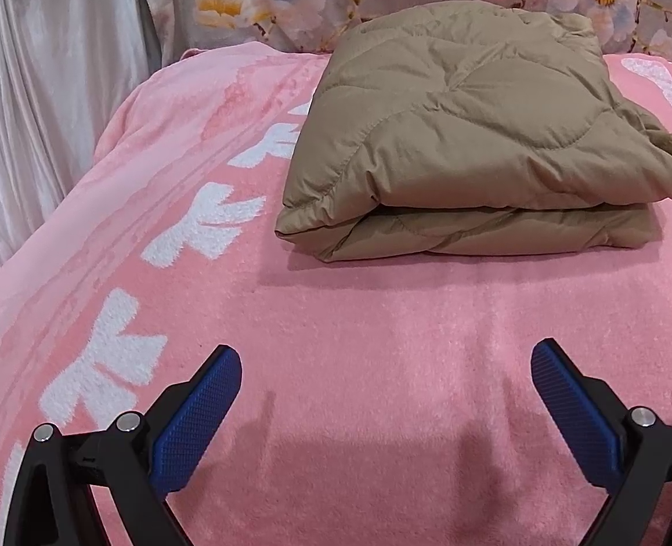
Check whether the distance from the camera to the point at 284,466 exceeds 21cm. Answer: Nope
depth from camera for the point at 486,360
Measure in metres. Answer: 0.147m
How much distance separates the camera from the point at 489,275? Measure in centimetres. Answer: 18.2cm
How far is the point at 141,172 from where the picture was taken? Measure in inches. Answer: 16.9in
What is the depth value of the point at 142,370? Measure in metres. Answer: 0.184m
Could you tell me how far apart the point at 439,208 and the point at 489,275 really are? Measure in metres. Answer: 0.047m
